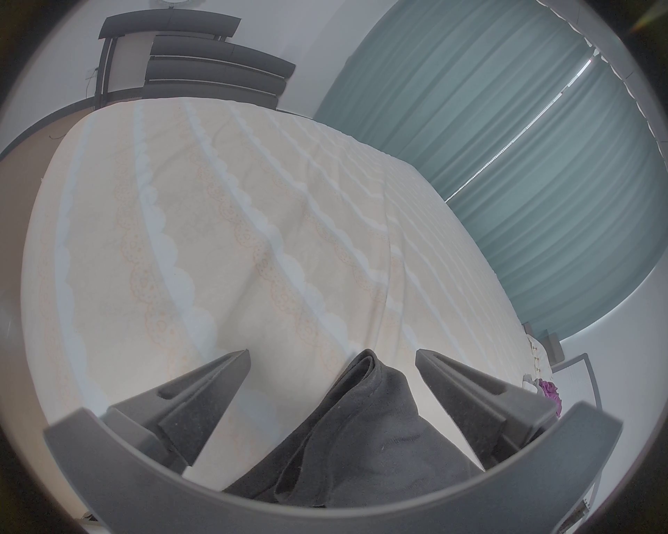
Question: Depth of the spot at (458, 196) from the viewer, in centimetres? Tell me briefly.
Answer: 115.2 centimetres or so.

Question: Compute the depth of the spot at (317, 388) in camera coordinates. (Unit: centimetres) Tell me briefly.
Answer: 10.4 centimetres or so.

Question: Distance of the spot at (329, 144) from the lens, in centimetres? Tell me briefly.
Answer: Approximately 35.7 centimetres.

Question: Give me the depth of the spot at (266, 376). (Unit: centimetres) Tell me briefly.
Answer: Roughly 9.3 centimetres.

Question: How far does the camera sit from the spot at (394, 290), in centimetres? Answer in a sentence.
Answer: The camera is 19.7 centimetres from the spot at (394, 290).

